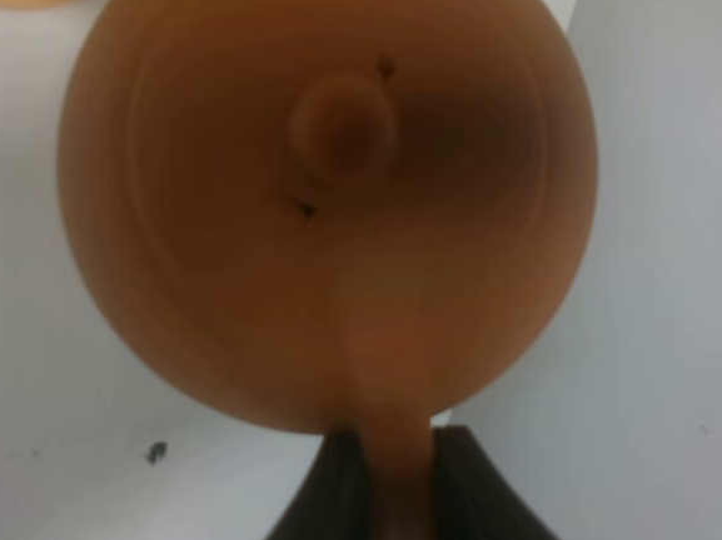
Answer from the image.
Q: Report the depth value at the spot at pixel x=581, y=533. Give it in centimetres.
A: 40.4
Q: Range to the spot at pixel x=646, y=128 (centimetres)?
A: 37.6
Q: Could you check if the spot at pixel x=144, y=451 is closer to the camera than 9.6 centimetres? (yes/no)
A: No.
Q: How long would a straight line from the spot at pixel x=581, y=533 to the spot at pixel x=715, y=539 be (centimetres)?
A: 6.7
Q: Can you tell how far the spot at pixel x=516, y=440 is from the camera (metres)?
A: 0.425
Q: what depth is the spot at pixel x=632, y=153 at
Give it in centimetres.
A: 38.0
